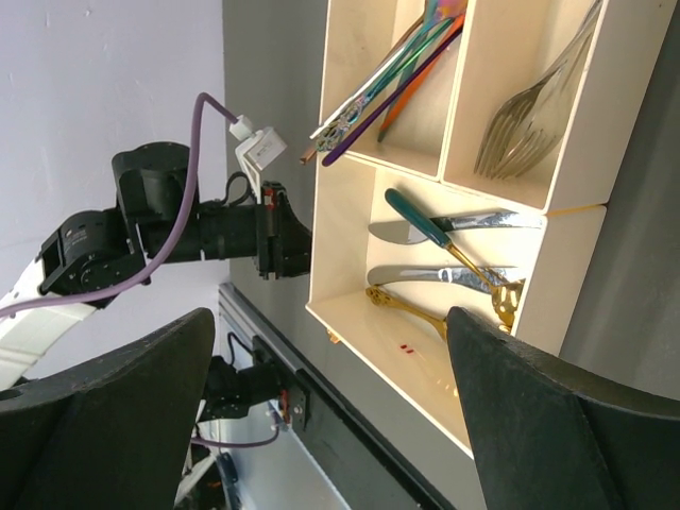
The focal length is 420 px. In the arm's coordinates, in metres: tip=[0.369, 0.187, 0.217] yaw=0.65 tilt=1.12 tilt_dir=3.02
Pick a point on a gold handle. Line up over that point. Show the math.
Gold handle: at (378, 296)
Going straight down, the gripper lands at: (544, 269)
Error right in the picture ≈ -0.203 m
Error up in the picture ≈ -0.073 m
Picture right, in the arm's axes = (cos(yaw), sin(yaw)) = (cos(0.65), sin(0.65)) = (0.796, 0.605)
Picture up, in the arm's axes = (-sin(yaw), cos(yaw)) = (-0.605, 0.796)
Move = error right × picture right + error up × picture up = -0.203 × (0.796, 0.605) + (-0.073) × (-0.605, 0.796) = (-0.117, -0.181) m
Goal = tip + move = (0.369, 0.187) + (-0.117, -0.181) = (0.252, 0.006) m
Distance to move = √((-0.117)² + (-0.181)²) = 0.216 m
Already lined up (within 0.02 m)? 0.216 ≥ 0.02, so no
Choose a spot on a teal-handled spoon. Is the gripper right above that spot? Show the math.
Teal-handled spoon: at (506, 294)
Going straight down, the gripper lands at: (544, 269)
Error right in the picture ≈ -0.051 m
Error up in the picture ≈ -0.034 m
Picture right, in the arm's axes = (cos(yaw), sin(yaw)) = (cos(0.65), sin(0.65)) = (0.796, 0.605)
Picture up, in the arm's axes = (-sin(yaw), cos(yaw)) = (-0.605, 0.796)
Move = error right × picture right + error up × picture up = -0.051 × (0.796, 0.605) + (-0.034) × (-0.605, 0.796) = (-0.020, -0.058) m
Goal = tip + move = (0.369, 0.187) + (-0.020, -0.058) = (0.349, 0.129) m
Distance to move = √((-0.020)² + (-0.058)²) = 0.061 m
Lined up (within 0.02 m)? 0.061 ≥ 0.02, so no
